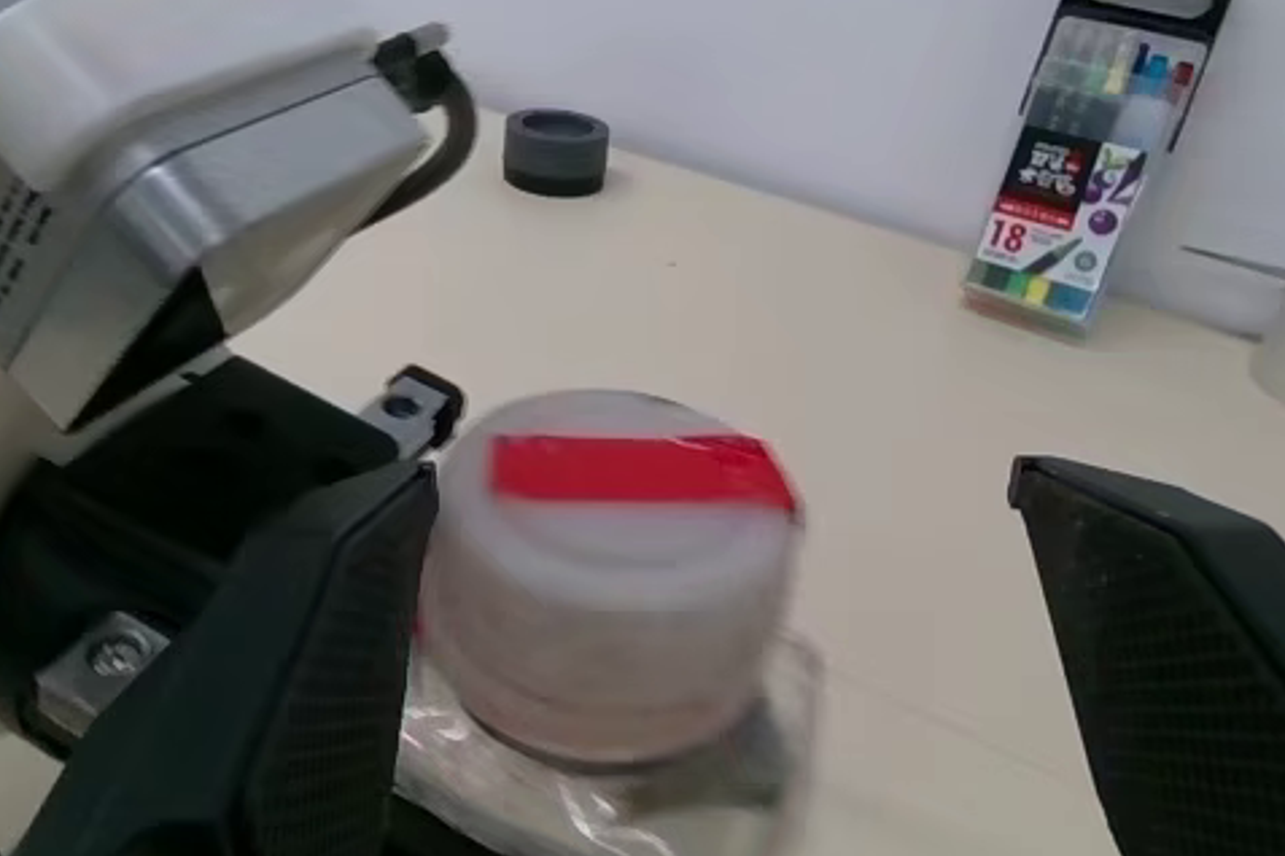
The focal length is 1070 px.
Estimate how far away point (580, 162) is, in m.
0.645
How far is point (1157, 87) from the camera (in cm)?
55.2
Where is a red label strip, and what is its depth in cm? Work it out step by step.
Position in the image: (564, 469)
Edge pixels: (490, 460), (781, 475)
Span in the image = √((781 − 490)² + (475 − 460)²) = 291 px
True span ≈ 3.1 cm
Depth = focal length × true span / span in the image = 1070 × 3.1 / 291 = 11.4 cm
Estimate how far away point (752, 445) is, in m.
0.117
